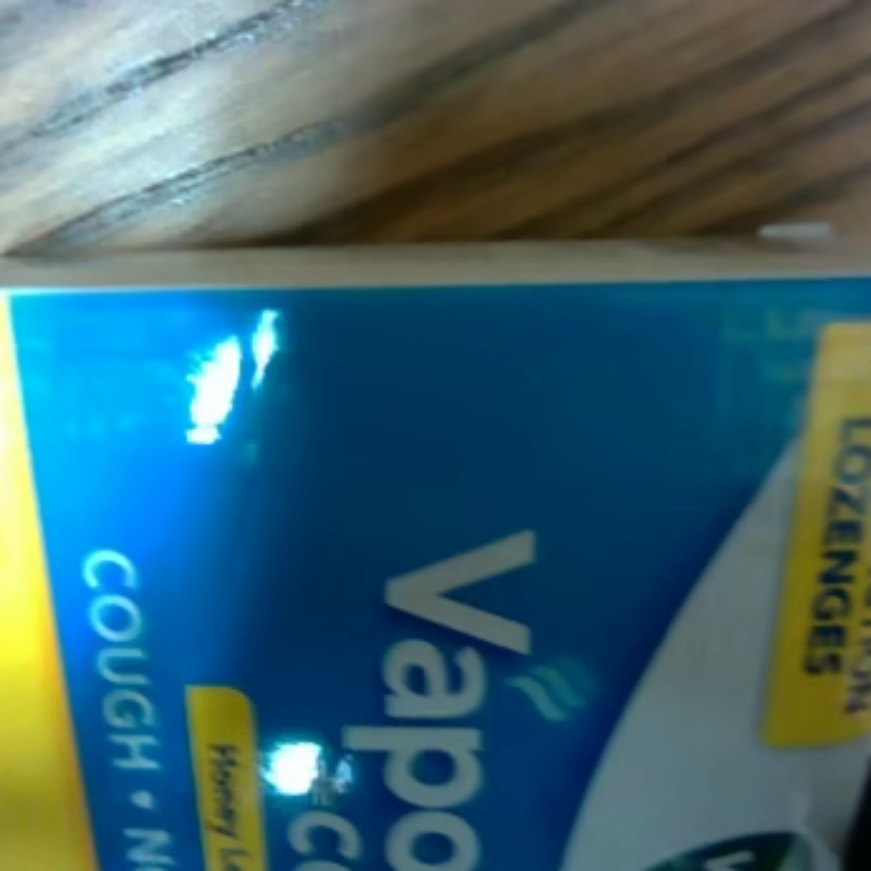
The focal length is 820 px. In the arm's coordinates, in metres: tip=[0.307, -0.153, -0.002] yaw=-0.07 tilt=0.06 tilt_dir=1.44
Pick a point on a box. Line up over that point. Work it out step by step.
Box: pixel (420, 533)
Spot straight below the gripper: (334, 712)
Error right in the image ~ 0.006 m
Error up in the image ~ 0.040 m
Image right, in the arm's axes = (cos(yaw), sin(yaw)) = (cos(-0.07), sin(-0.07)) = (0.998, -0.070)
Image up, in the arm's axes = (-sin(yaw), cos(yaw)) = (0.070, 0.998)
Move = error right * image right + error up * image up = 0.006 * (0.998, -0.070) + 0.040 * (0.070, 0.998) = (0.009, 0.040) m
New position = tip + move = (0.307, -0.153) + (0.009, 0.040) = (0.316, -0.113) m
Distance to move = sqrt(0.009**2 + 0.040**2) = 0.041 m
Lined up already (within 0.02 m)? 0.041 >= 0.02, so no
